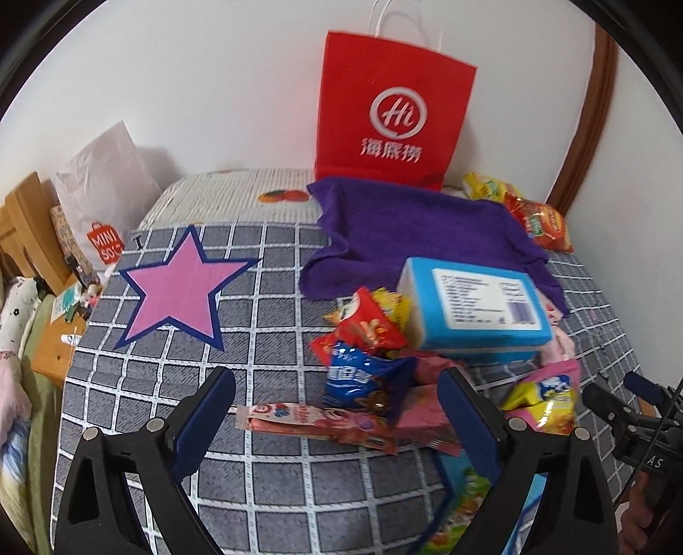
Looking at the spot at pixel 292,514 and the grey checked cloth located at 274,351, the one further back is the grey checked cloth located at 274,351.
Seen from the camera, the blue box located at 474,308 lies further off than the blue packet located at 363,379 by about 0.027 metres.
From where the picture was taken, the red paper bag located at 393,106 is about 0.296 metres away.
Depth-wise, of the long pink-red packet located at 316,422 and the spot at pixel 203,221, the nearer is the long pink-red packet located at 316,422.
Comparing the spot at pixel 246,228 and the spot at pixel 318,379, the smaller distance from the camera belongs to the spot at pixel 318,379.
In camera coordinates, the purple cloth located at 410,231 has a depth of 0.355 metres.
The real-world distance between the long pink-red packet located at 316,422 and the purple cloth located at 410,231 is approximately 0.288 metres.
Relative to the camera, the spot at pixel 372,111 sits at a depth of 0.303 metres.
